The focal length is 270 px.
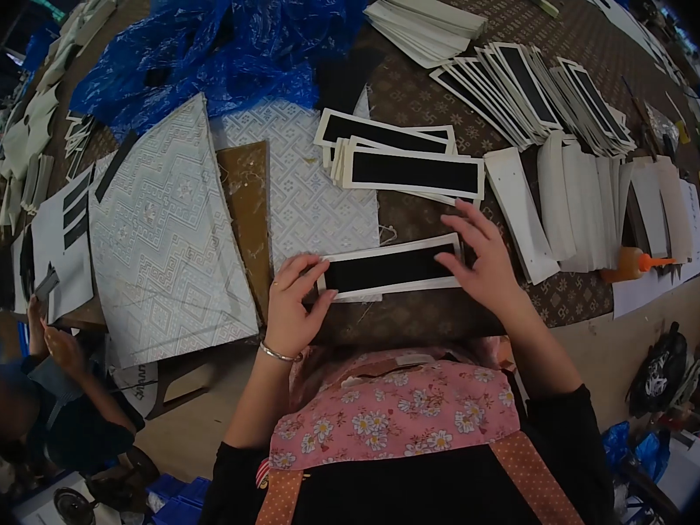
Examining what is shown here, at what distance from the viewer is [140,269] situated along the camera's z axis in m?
0.390

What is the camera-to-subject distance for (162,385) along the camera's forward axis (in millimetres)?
728

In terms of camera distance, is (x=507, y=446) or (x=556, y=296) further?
(x=556, y=296)

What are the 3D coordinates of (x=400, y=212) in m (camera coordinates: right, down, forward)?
(0.073, -0.071, 0.378)

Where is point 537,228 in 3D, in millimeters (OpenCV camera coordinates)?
(300, -56, 352)

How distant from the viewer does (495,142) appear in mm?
371

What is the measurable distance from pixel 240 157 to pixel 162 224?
0.184 m

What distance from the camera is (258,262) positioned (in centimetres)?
38.3

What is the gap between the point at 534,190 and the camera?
0.363m

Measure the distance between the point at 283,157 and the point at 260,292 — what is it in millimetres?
212

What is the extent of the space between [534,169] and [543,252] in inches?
5.78

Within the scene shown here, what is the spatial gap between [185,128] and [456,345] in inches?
24.17

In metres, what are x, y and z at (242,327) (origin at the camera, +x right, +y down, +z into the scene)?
(-0.161, 0.097, 0.372)

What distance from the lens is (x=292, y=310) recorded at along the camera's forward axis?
12.92 inches

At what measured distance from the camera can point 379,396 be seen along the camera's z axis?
0.778 ft

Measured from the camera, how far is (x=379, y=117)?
0.382 m

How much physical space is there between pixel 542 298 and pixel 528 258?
7.9 cm

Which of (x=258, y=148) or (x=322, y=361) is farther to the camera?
(x=322, y=361)

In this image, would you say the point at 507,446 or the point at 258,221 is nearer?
the point at 507,446

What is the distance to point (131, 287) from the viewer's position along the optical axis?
15.48 inches

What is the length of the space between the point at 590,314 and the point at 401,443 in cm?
45.9
